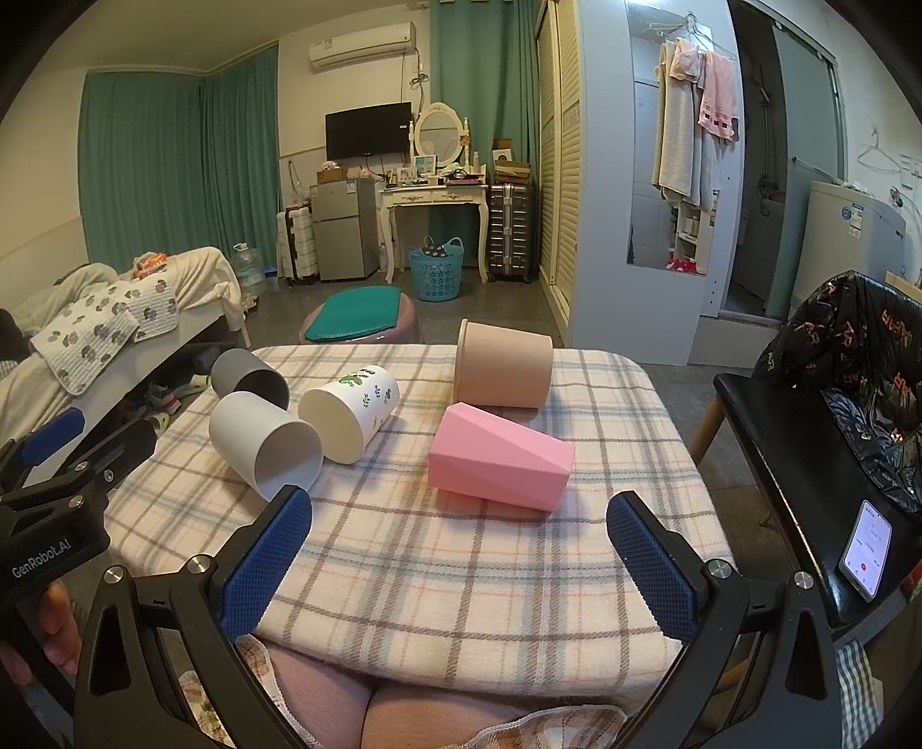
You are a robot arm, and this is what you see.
### Is it untrue that the pink angular cup near (484,456) is not left of the paper cup near (274,451)?
no

### Moving the paper cup near (274,451) the least distance sideways to touch a side border, which border, left or right, would it touch?
left

